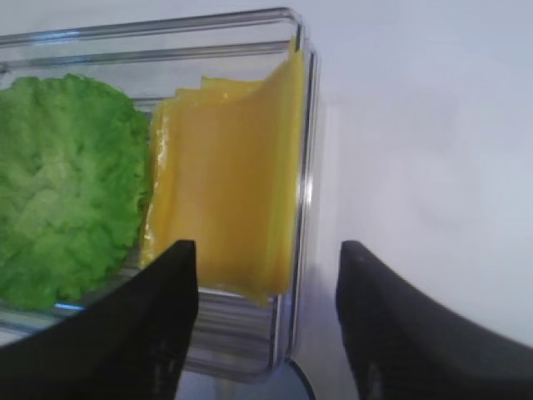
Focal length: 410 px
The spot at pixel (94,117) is 1.4 inches above the table.
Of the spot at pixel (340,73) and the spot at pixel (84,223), the spot at pixel (340,73) is lower.
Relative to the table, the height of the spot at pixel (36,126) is 1.7 inches.
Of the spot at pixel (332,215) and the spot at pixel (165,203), the spot at pixel (165,203) is higher.
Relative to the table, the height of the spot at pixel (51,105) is 1.6 inches.
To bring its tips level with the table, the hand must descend 3.4 inches.
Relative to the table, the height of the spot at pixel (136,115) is 1.3 inches.
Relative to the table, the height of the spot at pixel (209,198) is 1.4 inches.
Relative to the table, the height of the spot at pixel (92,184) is 1.5 inches.
